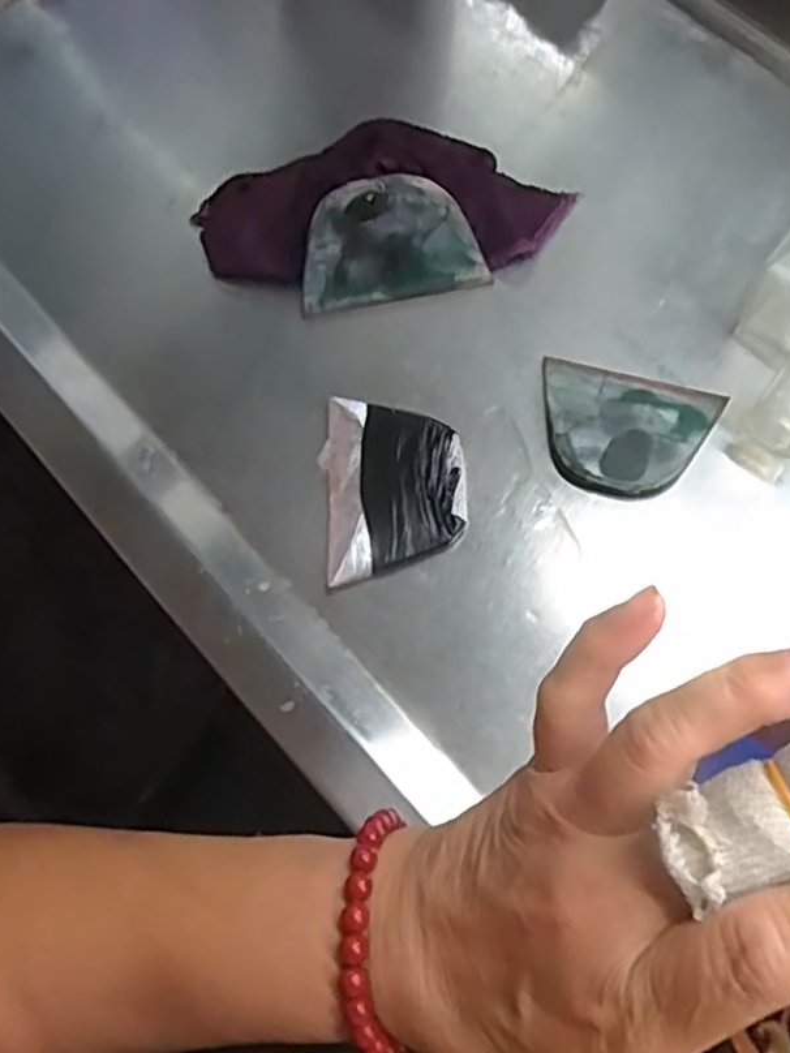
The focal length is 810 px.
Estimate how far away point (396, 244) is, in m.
0.387
